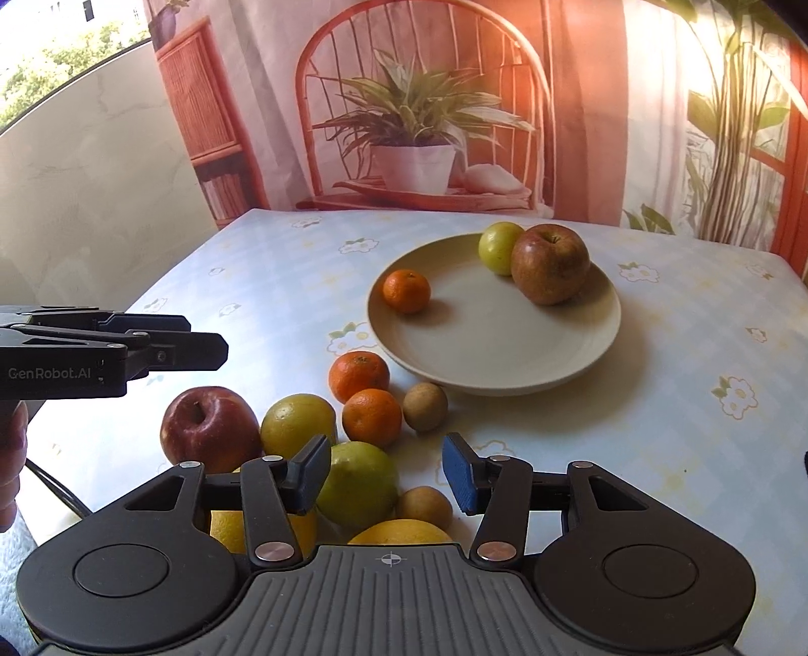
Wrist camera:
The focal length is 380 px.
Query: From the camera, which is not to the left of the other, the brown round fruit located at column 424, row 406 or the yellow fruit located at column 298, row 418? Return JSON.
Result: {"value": "the brown round fruit"}
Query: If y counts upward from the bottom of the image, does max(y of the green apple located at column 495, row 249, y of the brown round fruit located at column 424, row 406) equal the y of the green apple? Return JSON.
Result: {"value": "yes"}
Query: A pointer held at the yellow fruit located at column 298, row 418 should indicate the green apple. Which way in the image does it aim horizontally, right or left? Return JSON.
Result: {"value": "right"}
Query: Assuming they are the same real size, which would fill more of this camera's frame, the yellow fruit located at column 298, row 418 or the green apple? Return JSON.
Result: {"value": "the yellow fruit"}
